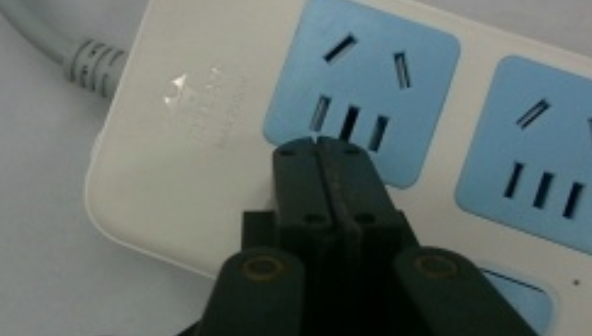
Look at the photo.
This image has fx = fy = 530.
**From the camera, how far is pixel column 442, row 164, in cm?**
11.2

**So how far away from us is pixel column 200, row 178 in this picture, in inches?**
4.5

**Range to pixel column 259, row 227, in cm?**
8.8

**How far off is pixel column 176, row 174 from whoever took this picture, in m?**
0.113

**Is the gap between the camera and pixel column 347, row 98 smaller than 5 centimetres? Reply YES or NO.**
NO

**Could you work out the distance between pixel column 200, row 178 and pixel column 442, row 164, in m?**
0.051

